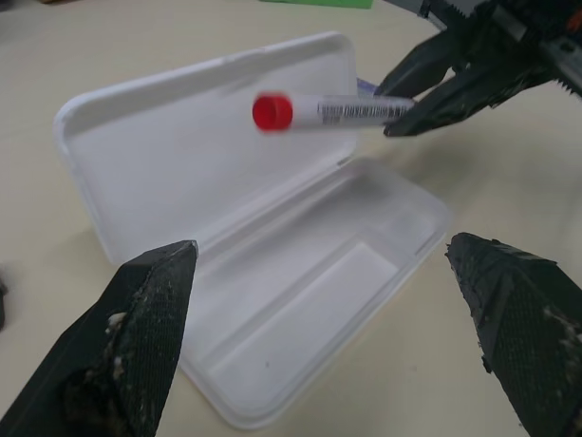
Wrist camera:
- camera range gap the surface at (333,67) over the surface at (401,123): 0.084 metres.
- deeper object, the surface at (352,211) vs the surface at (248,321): The surface at (352,211).
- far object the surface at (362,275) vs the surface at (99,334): The surface at (362,275).
